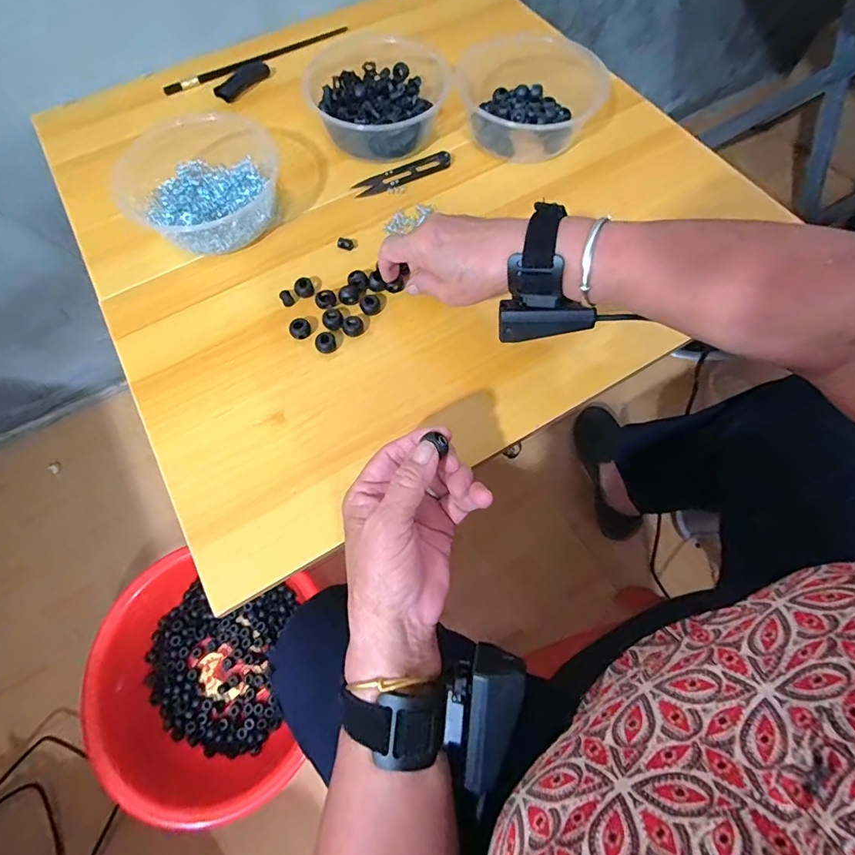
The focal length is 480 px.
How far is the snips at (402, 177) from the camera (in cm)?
47.5
